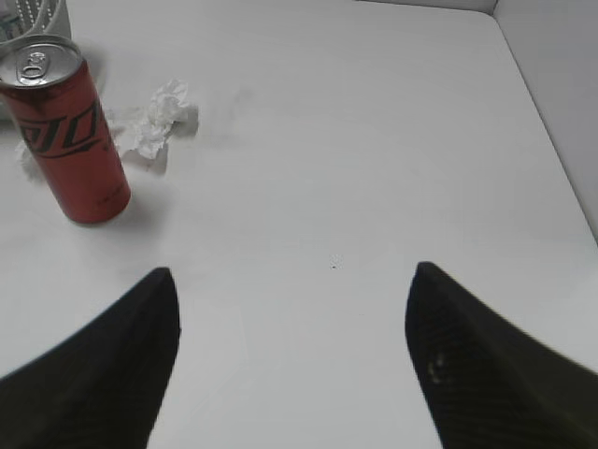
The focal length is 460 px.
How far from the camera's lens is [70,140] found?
305 millimetres

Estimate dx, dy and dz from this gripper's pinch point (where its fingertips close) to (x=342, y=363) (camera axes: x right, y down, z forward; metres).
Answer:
(0.030, 0.084, 0.201)

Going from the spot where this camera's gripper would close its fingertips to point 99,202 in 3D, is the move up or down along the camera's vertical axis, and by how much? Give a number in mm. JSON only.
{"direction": "up", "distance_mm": 29}

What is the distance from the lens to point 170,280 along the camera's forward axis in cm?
11.2

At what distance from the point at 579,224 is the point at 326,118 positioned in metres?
0.258

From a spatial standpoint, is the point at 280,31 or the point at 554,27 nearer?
the point at 554,27

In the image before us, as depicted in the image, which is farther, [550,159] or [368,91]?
[368,91]

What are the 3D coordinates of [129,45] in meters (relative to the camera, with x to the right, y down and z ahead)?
(-0.197, -0.186, 0.531)

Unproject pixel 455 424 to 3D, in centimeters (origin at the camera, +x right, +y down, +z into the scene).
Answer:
(3.1, 4.4, 9.4)

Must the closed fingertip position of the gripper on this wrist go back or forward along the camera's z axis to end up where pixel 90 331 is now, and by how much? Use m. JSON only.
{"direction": "back", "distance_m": 0.034}

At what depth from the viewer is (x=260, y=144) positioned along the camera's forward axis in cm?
44.9

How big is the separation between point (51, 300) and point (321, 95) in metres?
0.324

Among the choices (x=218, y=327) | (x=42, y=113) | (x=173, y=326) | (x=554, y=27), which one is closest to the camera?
(x=173, y=326)

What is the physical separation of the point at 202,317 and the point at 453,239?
0.219m

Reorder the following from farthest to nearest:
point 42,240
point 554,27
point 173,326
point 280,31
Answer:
1. point 280,31
2. point 554,27
3. point 42,240
4. point 173,326

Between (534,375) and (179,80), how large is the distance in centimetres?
43.6

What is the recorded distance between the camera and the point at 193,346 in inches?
12.67

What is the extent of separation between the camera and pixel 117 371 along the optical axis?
0.271 feet

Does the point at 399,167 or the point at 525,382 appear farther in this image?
the point at 399,167

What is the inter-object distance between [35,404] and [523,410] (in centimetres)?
6.9

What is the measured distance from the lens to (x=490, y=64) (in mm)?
565

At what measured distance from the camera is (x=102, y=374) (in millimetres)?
76

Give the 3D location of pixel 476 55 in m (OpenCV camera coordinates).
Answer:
(0.219, -0.189, 0.574)

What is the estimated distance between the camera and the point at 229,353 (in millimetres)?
321

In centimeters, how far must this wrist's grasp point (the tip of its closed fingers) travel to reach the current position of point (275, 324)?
22.4

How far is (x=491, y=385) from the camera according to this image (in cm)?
7.7

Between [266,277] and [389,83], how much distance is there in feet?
0.940
